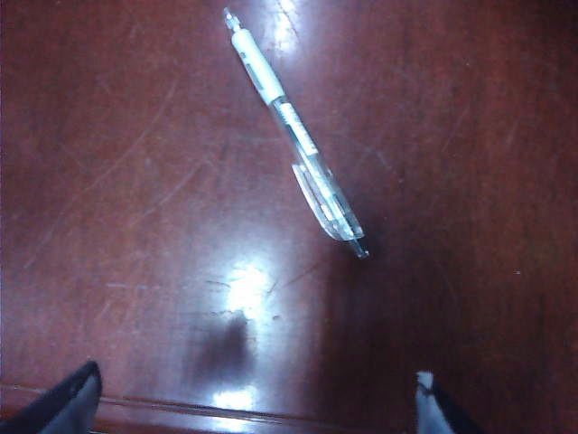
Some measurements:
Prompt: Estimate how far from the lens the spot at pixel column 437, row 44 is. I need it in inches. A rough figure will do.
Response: The distance from the camera to the spot at pixel column 437, row 44 is 8 inches.

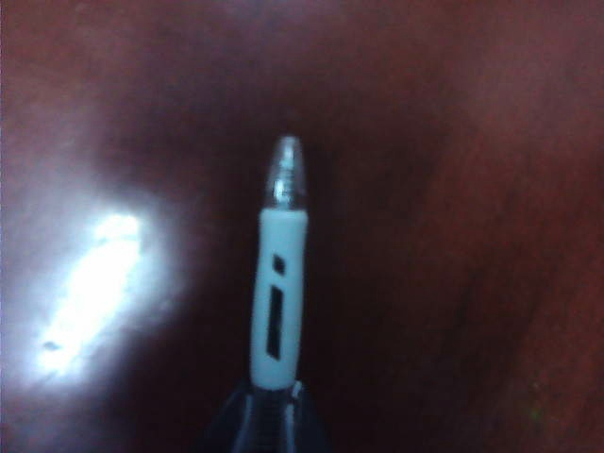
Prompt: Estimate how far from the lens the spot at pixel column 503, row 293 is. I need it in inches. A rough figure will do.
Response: The distance from the camera to the spot at pixel column 503, row 293 is 4 inches.

